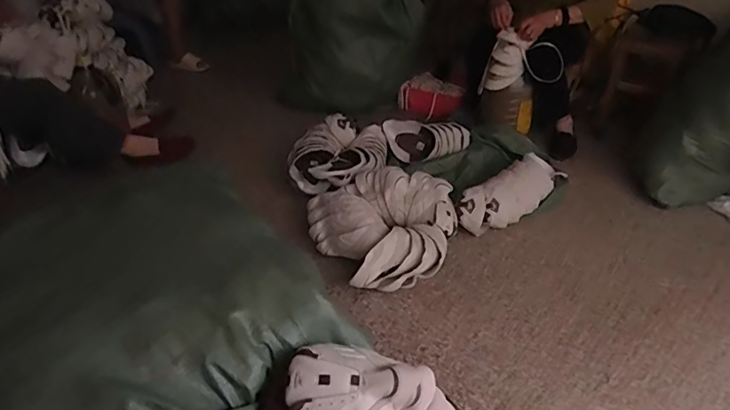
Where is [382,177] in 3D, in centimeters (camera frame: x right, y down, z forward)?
(4.9, -7.8, 138.1)

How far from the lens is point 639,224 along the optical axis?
4.824 feet

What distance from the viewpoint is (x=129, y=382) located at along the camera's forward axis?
688 mm

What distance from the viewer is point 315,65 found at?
1897mm

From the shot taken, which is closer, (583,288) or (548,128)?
(583,288)

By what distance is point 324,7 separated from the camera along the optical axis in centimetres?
186.8

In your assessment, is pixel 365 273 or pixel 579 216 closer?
pixel 365 273

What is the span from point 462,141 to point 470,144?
0.102ft

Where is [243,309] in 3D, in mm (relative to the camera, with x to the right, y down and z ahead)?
(-193, 166, 786)

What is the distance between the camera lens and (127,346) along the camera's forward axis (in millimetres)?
709

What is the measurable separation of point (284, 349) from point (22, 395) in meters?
0.353

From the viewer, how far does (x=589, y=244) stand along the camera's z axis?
1.379m

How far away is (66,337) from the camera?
692 millimetres

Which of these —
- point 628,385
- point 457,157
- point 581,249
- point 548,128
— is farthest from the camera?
point 548,128

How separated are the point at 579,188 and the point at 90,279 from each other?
1416 mm

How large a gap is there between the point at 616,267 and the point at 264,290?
37.99 inches

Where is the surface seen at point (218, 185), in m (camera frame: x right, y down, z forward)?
(-0.325, -0.043, 1.097)

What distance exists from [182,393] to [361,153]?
37.33 inches

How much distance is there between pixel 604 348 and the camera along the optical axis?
3.554ft

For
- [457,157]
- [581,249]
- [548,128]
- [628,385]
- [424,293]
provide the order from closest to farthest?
1. [628,385]
2. [424,293]
3. [581,249]
4. [457,157]
5. [548,128]

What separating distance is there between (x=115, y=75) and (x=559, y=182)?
1380 mm

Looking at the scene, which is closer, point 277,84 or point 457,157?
point 457,157

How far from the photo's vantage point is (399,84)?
6.790ft
